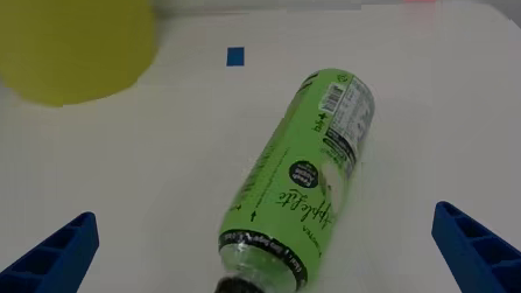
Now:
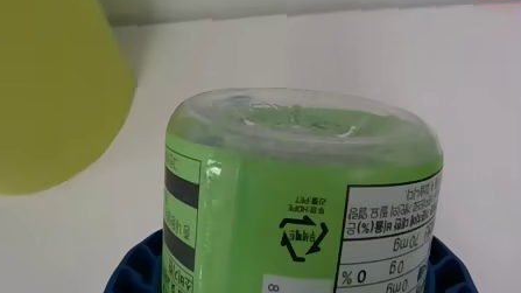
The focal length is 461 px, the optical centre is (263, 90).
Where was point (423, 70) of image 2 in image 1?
[370, 31]
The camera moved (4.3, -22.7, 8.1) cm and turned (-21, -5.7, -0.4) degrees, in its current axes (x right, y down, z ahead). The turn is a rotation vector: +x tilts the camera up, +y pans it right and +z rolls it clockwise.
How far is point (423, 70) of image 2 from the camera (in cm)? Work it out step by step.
Same point in image 1: (370, 31)
Lens distortion: small
With the camera's turn undone = (370, 31) rotated by (21, 5.7, 0.4) degrees = (439, -162)
Parallax in y = -162 - 70 = -232 px
Pixels from centre = -162 - 90 = -252 px
Depth = (focal length × move down - pixels from centre × move ahead) / parallax = (461 × (-22.7) - (-252) × 8.1) / (-232) = (-10464.7 - (-2041.2)) / (-232) = -8423.5 / (-232) = 36.3 cm
